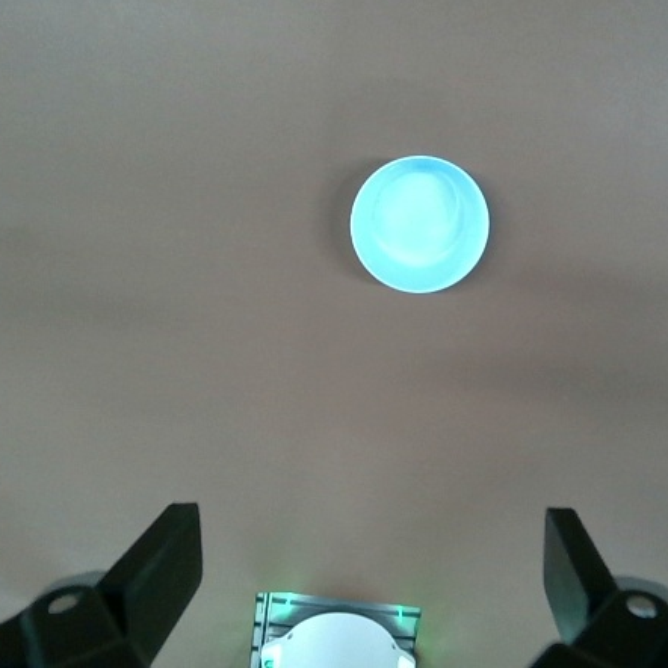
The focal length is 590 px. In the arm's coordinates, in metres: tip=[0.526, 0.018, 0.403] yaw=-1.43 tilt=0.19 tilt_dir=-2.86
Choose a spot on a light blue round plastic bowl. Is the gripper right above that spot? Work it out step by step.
Light blue round plastic bowl: at (420, 215)
Where the gripper would land: (388, 241)
Gap right in the image ≈ 0.031 m
Gap up in the image ≈ 0.024 m
Image right, in the arm's axes = (cos(yaw), sin(yaw)) = (cos(-1.43), sin(-1.43)) = (0.140, -0.990)
Image up, in the arm's axes = (-sin(yaw), cos(yaw)) = (0.990, 0.140)
Move = gap right · image right + gap up · image up = 0.031 · (0.140, -0.990) + 0.024 · (0.990, 0.140) = (0.028, -0.027) m
Target = tip + move = (0.526, 0.018) + (0.028, -0.027) = (0.554, -0.009) m
Length of the move = √(0.028² + (-0.027)²) = 0.039 m
Lined up (within 0.02 m)? 0.039 ≥ 0.02, so no
